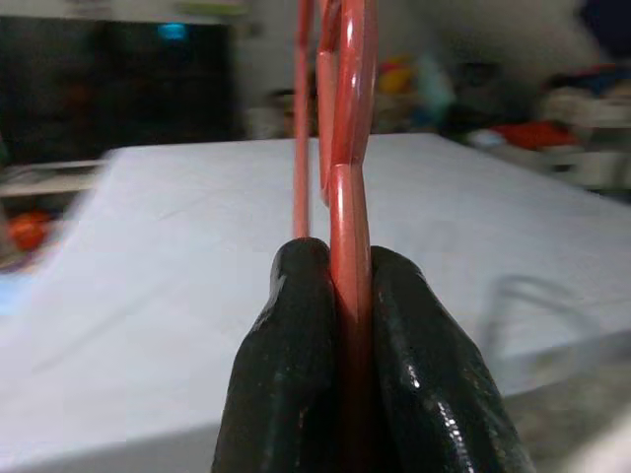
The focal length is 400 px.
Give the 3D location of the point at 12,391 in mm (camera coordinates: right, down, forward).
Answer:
(-186, 94, 240)

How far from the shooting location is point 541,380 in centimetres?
30.4

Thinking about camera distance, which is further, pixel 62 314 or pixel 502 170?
pixel 502 170

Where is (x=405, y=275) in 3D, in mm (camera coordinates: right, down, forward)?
(15, 7, 74)

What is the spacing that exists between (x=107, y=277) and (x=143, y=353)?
126mm

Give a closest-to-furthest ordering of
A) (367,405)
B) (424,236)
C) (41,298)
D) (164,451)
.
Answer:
(367,405) < (164,451) < (41,298) < (424,236)

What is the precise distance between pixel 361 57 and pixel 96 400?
0.25 m

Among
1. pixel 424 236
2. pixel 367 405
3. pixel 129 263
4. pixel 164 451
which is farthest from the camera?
pixel 424 236

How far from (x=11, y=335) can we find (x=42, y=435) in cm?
11.1

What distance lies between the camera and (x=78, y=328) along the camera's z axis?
0.30 m

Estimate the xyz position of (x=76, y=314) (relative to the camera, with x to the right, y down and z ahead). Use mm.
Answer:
(-194, 63, 315)

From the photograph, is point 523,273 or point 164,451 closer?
point 164,451

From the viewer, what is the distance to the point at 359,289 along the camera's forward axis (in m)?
0.07

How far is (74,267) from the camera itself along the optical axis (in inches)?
15.13

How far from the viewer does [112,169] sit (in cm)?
79.0

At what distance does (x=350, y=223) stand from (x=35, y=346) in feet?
0.98

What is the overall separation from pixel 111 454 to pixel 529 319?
0.31 meters

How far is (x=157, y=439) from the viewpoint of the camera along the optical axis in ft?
0.72

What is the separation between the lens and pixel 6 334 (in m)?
0.29

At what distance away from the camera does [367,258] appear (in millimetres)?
77

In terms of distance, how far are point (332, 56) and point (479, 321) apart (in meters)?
0.26

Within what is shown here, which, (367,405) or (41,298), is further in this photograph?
(41,298)

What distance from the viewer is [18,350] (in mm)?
275
